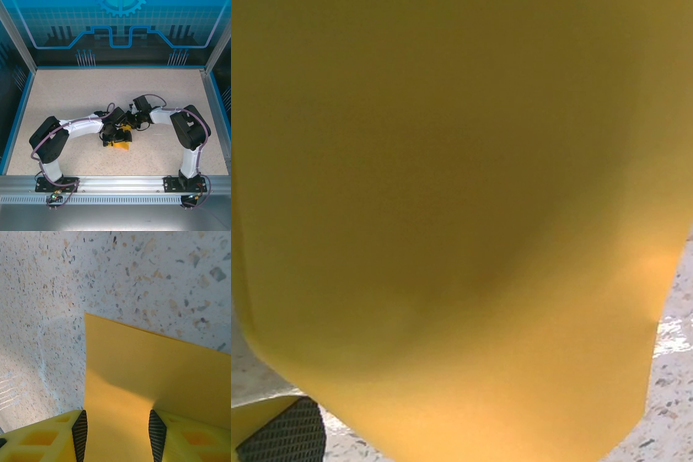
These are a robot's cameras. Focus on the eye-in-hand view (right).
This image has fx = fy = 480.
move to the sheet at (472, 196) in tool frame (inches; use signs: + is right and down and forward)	-0.5, -1.7, +0.3
